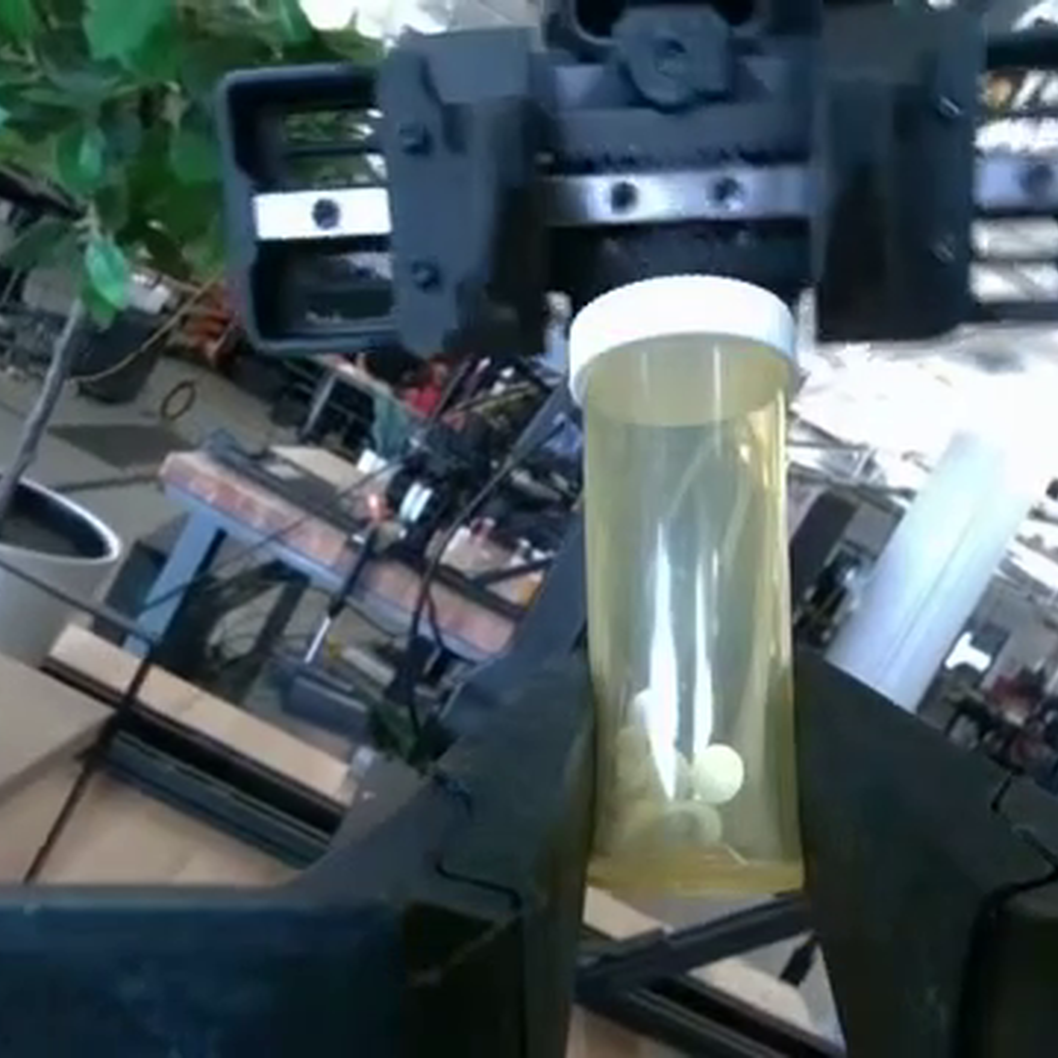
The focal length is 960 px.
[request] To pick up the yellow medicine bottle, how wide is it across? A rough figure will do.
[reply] Approx. 2 centimeters.
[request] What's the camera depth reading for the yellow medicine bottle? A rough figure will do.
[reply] Approx. 10 centimeters.
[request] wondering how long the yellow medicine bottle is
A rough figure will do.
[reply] Approx. 6 centimeters.
